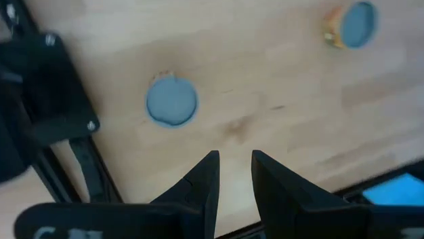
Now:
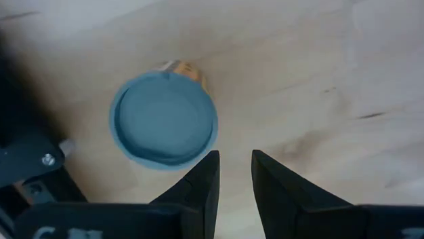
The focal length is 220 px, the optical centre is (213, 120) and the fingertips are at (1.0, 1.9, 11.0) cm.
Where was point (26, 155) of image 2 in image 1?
[77, 122]
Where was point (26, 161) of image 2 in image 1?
[77, 126]
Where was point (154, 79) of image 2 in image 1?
[167, 80]
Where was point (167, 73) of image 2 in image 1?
[173, 77]
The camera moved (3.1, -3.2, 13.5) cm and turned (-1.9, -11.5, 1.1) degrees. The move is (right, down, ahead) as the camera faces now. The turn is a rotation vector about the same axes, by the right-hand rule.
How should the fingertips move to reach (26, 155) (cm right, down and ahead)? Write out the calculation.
Same point in image 1: (77, 122)
Lens distortion: small
Without the rotation = (77, 122) rotated by (1.9, 11.5, -1.1) degrees = (132, 117)
Parallax in x = 132 - 26 = 106 px
Pixels from centre = 132 - 213 = -81 px
Depth = (focal length * move right - pixels from centre * move ahead) / parallax = (220 * 3.1 - (-81) * 13.5) / 106 = (682 - (-1093.5)) / 106 = 1775.5 / 106 = 16.8 cm
Right of the camera ~ -14.5 cm
Down from the camera ~ 2.7 cm
Offset = (right, down, depth) - fingertips = (-14.5, 2.7, 16.8) - (1.0, 1.9, 11.0) = (-15.5, 0.8, 5.8) cm
Between the fingers? no
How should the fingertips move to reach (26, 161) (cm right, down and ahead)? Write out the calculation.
Same point in image 1: (77, 126)
Lens distortion: small
Without the rotation = (77, 126) rotated by (1.9, 11.5, -1.1) degrees = (132, 120)
Parallax in x = 132 - 26 = 106 px
Pixels from centre = 132 - 213 = -81 px
Depth = (focal length * move right - pixels from centre * move ahead) / parallax = (220 * 3.1 - (-81) * 13.5) / 106 = (682 - (-1093.5)) / 106 = 1775.5 / 106 = 16.8 cm
Right of the camera ~ -14.5 cm
Down from the camera ~ 3.1 cm
Offset = (right, down, depth) - fingertips = (-14.5, 3.1, 16.8) - (1.0, 1.9, 11.0) = (-15.5, 1.2, 5.8) cm
Between the fingers? no
